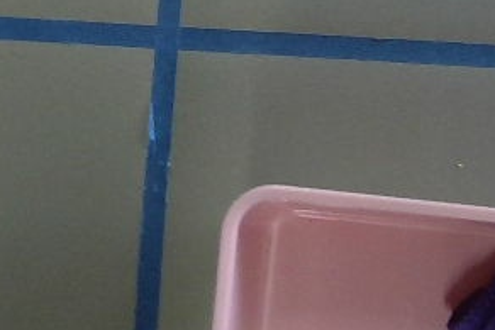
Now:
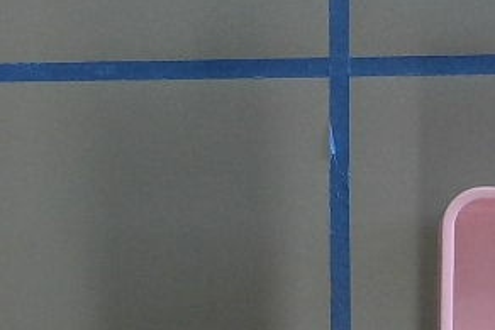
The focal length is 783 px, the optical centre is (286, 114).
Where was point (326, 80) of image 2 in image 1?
[151, 51]
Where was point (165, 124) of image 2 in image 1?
out of view
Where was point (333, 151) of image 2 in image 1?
[152, 136]
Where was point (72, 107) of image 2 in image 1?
out of view
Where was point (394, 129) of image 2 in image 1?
[225, 115]
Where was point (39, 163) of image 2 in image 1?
out of view
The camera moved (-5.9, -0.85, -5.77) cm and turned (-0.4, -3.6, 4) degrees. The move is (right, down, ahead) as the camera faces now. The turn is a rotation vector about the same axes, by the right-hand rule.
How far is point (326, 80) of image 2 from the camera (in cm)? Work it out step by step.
Match in image 1: (151, 51)
Lens distortion: small
Corrected for the turn = (151, 51) rotated by (0.4, 3.6, -4) degrees = (197, 54)
Disparity in x = 197 − 326 = -129 px
Pixels from centre = 197 − 286 = -89 px
Depth = (focal length × move right − pixels from centre × move ahead) ÷ disparity = (783 × (-5.9) − (-89) × (-5.77)) ÷ (-129) = (-4619.7 − 513.53) ÷ (-129) = -5133.23 ÷ (-129) = 39.8 cm
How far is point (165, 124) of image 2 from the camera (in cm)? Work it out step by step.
Match in image 1: out of view, so can't triangulate
Estimated depth ≈ 40.3 cm
